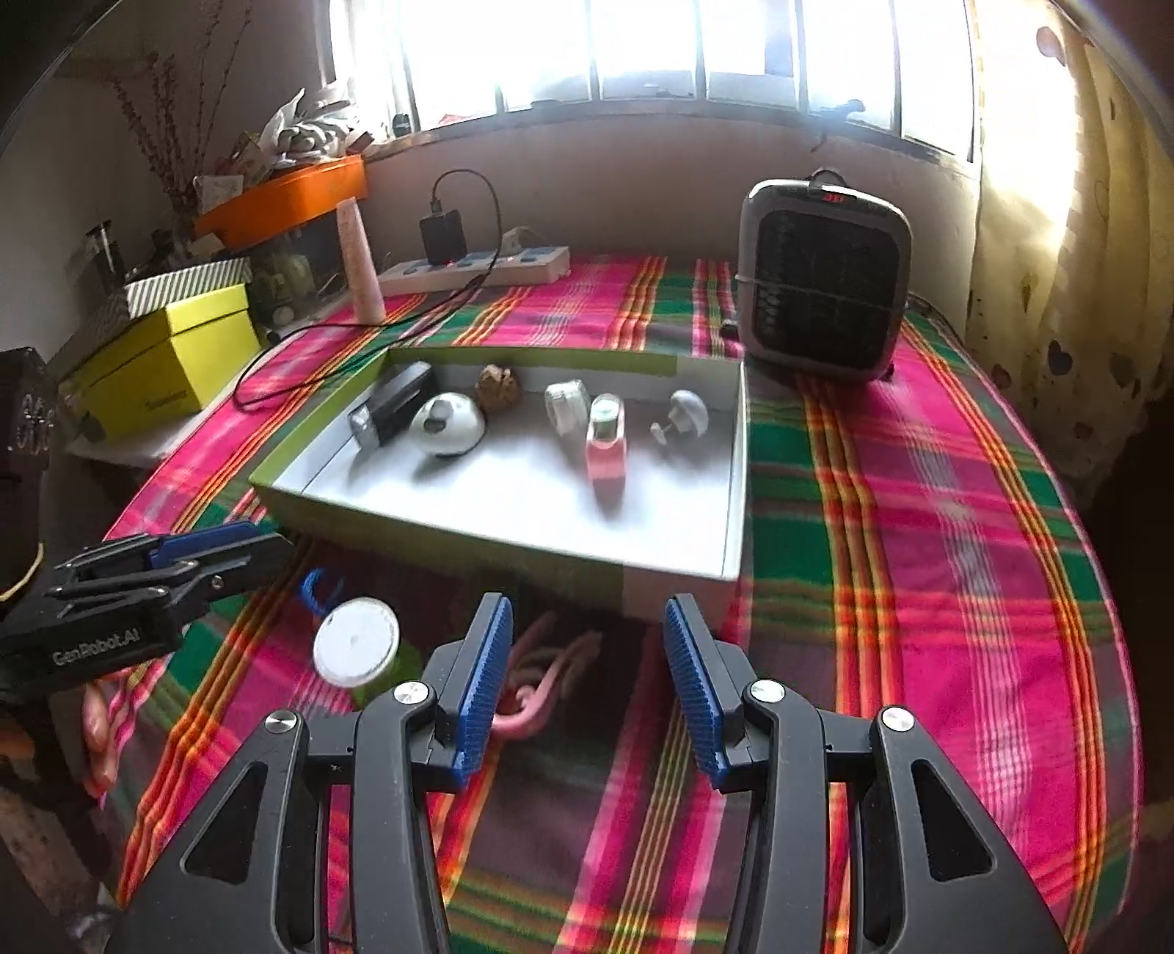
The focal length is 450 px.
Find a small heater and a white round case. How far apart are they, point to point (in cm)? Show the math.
Small heater: at (825, 282), depth ≈ 23.2 cm
White round case: at (566, 405), depth ≈ 23.3 cm
Gap in the image plane ≈ 18.2 cm
Depth gap = 23.3 - 23.2 = 0.1 cm
Straight-line distance = √(gap in the image plane² + depth gap²) = √(18.2² + 0.1²) = 18.2 cm
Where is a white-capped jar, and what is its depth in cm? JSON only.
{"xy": [357, 640], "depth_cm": 13.4}
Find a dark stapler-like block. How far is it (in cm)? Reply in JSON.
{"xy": [389, 411], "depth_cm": 25.4}
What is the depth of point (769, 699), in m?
0.074
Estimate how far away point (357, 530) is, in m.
0.182
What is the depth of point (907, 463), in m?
0.215
